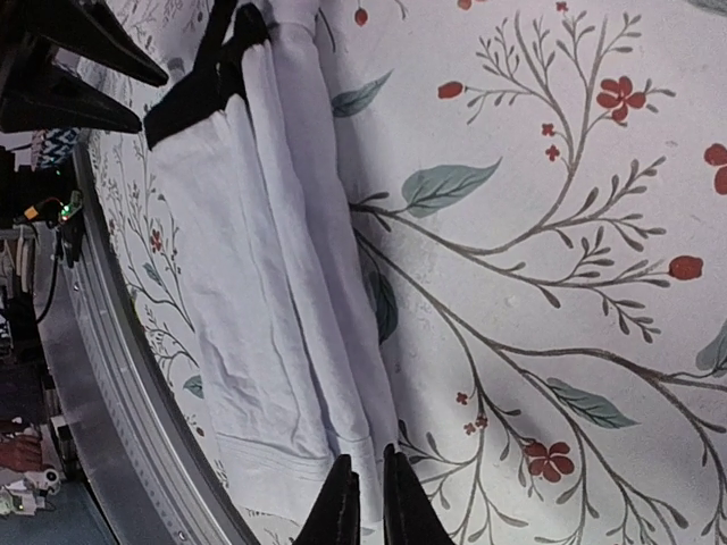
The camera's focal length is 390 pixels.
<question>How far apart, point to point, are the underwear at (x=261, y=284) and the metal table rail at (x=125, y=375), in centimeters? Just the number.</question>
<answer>24.6</answer>
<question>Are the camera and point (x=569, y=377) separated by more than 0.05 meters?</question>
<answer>yes</answer>
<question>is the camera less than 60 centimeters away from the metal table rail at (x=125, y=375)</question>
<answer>yes</answer>
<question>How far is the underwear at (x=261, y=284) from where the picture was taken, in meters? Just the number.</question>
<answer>0.125</answer>
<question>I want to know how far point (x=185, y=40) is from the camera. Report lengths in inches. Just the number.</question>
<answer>7.6</answer>
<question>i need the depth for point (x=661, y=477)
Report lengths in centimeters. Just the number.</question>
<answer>7.7</answer>
